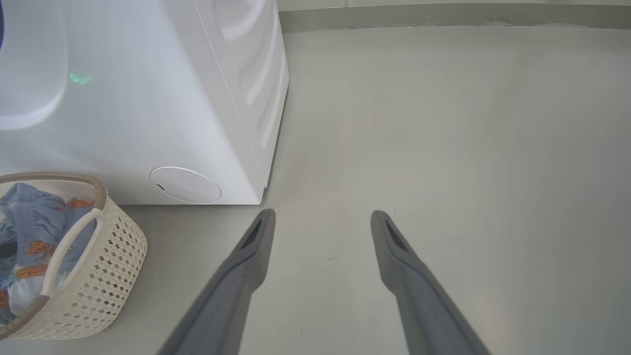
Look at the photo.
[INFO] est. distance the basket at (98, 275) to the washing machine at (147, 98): 240 mm.
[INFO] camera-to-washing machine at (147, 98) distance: 246 mm.
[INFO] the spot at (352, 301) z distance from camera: 331 mm.
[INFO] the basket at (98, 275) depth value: 305 mm.
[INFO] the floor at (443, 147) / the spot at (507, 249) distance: 211 mm.
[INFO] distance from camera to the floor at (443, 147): 481 mm.
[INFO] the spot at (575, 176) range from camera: 410 mm.
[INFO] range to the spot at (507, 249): 351 mm.
